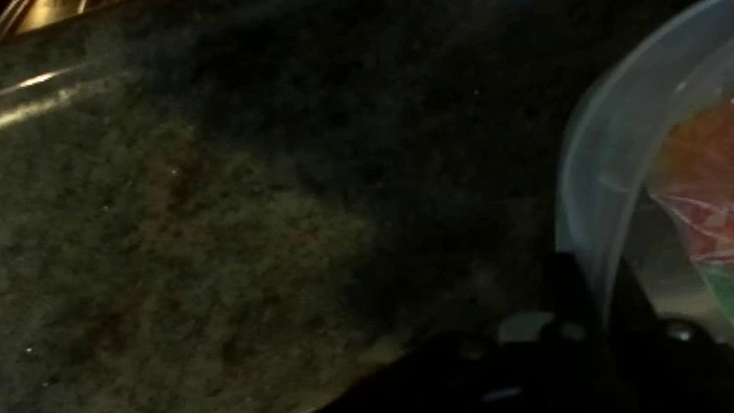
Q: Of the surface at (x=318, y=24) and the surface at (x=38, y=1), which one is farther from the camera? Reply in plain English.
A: The farther one is the surface at (x=38, y=1).
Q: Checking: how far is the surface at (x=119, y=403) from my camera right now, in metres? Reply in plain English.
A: Looks like 0.252 m.
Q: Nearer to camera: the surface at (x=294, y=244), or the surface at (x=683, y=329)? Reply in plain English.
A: It looks like the surface at (x=683, y=329) is nearer.
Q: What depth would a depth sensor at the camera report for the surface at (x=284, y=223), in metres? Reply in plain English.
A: 0.241 m or so.
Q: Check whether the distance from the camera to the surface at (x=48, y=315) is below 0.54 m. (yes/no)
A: Yes.
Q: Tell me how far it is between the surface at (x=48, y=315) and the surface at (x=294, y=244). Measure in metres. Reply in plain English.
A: Somewhere around 0.076 m.
